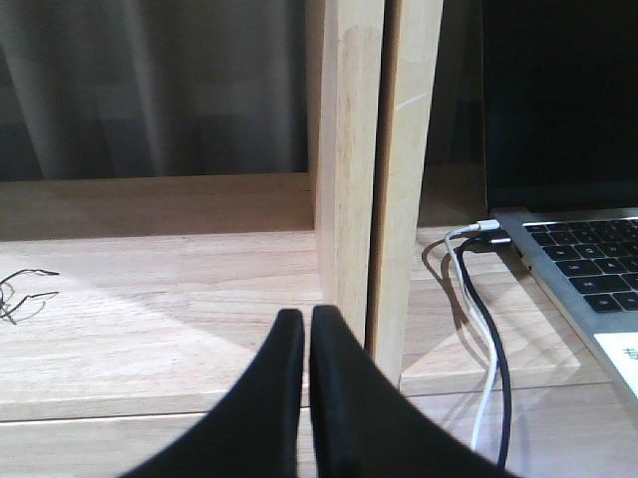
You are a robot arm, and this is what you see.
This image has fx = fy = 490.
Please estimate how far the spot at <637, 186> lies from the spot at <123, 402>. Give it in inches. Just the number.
18.1
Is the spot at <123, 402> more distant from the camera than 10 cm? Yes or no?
Yes
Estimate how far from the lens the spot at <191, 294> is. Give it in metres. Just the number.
0.364
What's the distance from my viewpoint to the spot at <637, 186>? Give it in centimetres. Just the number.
45.2
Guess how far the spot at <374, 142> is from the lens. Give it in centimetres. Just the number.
21.9
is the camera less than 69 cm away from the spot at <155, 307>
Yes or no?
Yes
